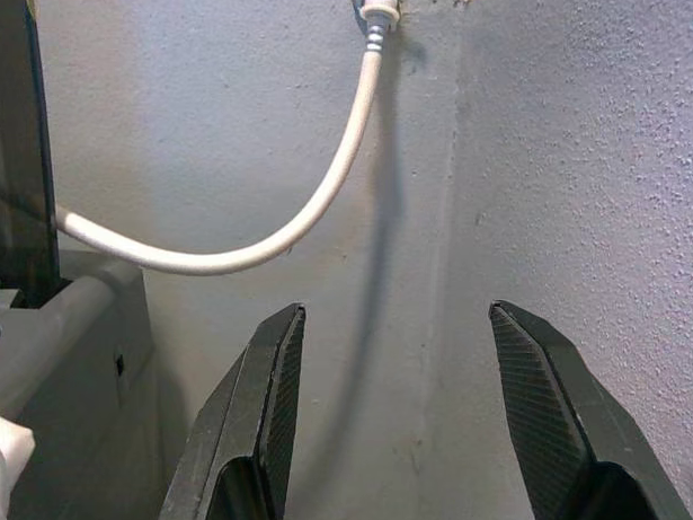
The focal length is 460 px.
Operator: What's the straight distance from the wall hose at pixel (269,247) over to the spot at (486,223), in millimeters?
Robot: 188 mm.
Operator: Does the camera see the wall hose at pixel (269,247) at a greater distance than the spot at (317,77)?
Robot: No.
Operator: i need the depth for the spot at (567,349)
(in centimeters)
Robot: 8.6 cm.
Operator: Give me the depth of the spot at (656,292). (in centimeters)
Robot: 22.0 cm.
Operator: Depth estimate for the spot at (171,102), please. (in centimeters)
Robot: 46.2 cm.
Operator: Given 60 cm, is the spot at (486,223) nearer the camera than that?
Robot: Yes.
